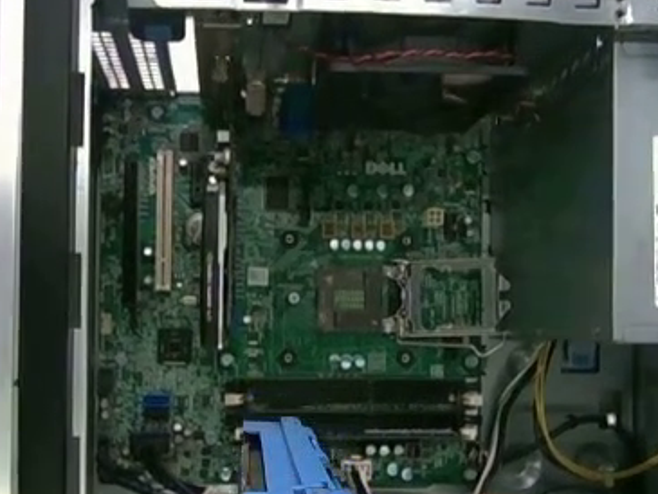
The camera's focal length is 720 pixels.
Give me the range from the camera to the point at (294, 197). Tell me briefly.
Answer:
It's 46.1 centimetres away.
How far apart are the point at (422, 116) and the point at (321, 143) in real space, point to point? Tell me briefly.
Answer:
Around 9.2 centimetres, point to point.
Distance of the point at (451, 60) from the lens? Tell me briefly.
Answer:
Close to 32.9 centimetres.
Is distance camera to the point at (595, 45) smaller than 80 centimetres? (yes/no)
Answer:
yes
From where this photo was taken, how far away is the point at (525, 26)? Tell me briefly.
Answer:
33.4 centimetres.
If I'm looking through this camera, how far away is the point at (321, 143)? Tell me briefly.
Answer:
46.8 centimetres from the camera.
